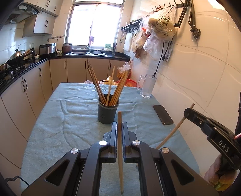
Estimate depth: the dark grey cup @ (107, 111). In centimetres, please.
33.9 cm
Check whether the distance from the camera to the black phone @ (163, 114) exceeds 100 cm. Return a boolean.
False
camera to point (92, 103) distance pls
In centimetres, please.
47.4 cm
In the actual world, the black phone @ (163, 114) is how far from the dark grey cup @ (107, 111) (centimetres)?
33.8 cm
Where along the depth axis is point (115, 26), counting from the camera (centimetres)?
157.1 cm
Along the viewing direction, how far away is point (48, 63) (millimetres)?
1138 mm
